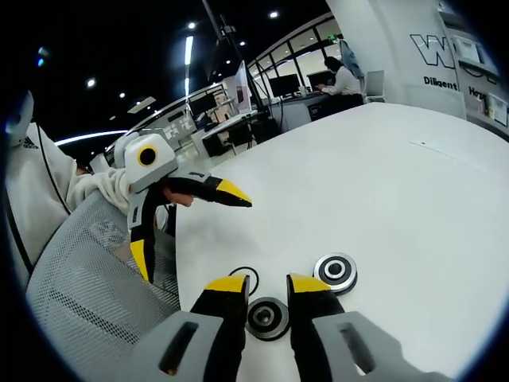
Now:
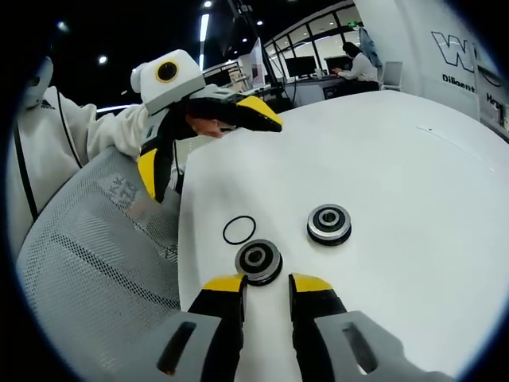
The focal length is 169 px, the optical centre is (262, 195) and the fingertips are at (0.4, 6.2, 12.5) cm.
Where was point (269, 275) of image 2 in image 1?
[278, 333]
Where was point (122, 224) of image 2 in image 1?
[117, 274]
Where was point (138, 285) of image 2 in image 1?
[138, 335]
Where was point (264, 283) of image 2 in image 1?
[273, 339]
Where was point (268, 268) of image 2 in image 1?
[278, 327]
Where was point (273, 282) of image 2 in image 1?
[283, 335]
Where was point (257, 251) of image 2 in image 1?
[265, 310]
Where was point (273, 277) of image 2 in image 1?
[283, 333]
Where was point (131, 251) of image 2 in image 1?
[130, 304]
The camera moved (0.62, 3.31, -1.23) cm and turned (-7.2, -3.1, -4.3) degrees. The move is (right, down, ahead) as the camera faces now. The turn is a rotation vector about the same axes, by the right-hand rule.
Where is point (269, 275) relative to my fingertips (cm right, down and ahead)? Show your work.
Same point in image 1: (278, 333)
Lens distortion: too large to triangulate
Depth ≈ 12.8 cm
Right of the camera ≈ 0.6 cm
Down from the camera ≈ 6.6 cm
From the fingertips = (right, down, depth) − fingertips = (0.6, 6.6, 12.8) − (0.4, 6.2, 12.5) = (0.2, 0.4, 0.3) cm
Would the fingertips close on that exact spot? yes
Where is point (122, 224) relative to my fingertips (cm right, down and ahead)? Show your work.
Same point in image 1: (117, 274)
Lens distortion: too large to triangulate
Depth ≈ 17.3 cm
Right of the camera ≈ -19.6 cm
Down from the camera ≈ 4.1 cm
From the fingertips = (right, down, depth) − fingertips = (-19.6, 4.1, 17.3) − (0.4, 6.2, 12.5) = (-20.0, -2.1, 4.8) cm
Would the fingertips close on that exact spot? no
